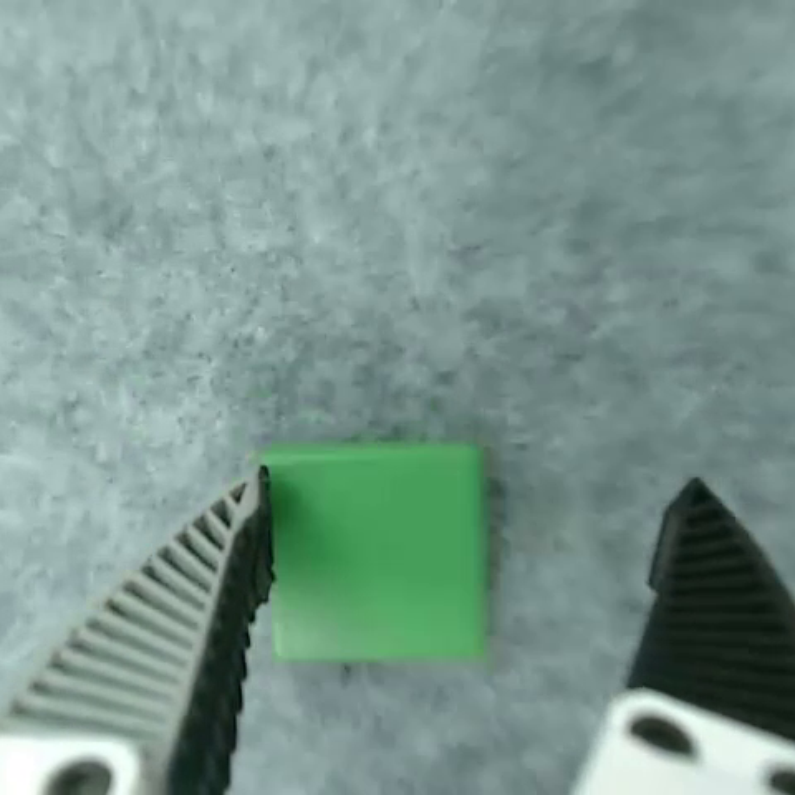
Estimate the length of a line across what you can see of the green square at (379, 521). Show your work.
Real span ≈ 3.6 cm
Edge pixels: (378, 444), (381, 660)
Apparent span = √((381 - 378)² + (660 - 444)²) = 216 px
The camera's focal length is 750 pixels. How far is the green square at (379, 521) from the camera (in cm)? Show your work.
Depth = focal length · real span / apparent span = 750 · 3.6 / 216 = 12.5 cm
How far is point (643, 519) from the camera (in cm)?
13.0
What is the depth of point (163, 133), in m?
0.12
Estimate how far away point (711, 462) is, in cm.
12.8
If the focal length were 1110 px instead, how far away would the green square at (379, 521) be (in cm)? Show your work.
Depth = focal length · real span / apparent span = 1110 · 3.6 / 216 = 18.5 cm
